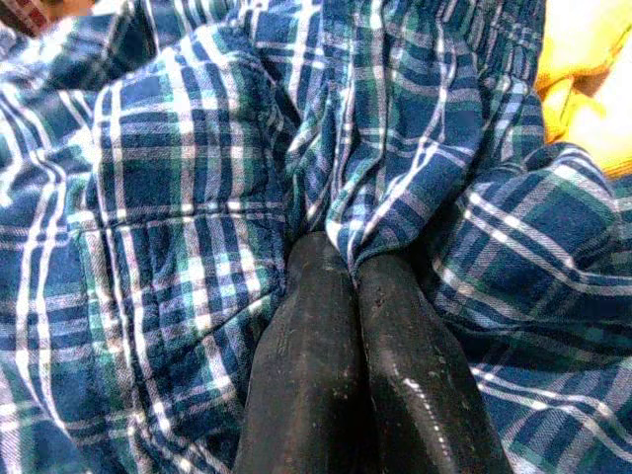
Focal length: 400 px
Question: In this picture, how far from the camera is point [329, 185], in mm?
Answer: 97 mm

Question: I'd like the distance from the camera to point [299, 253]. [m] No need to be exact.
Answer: 0.09 m

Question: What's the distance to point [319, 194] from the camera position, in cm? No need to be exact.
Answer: 10 cm

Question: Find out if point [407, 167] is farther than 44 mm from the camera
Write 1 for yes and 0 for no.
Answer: 1

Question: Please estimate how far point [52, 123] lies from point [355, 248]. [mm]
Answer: 84 mm

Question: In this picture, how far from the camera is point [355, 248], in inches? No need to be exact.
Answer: 3 in

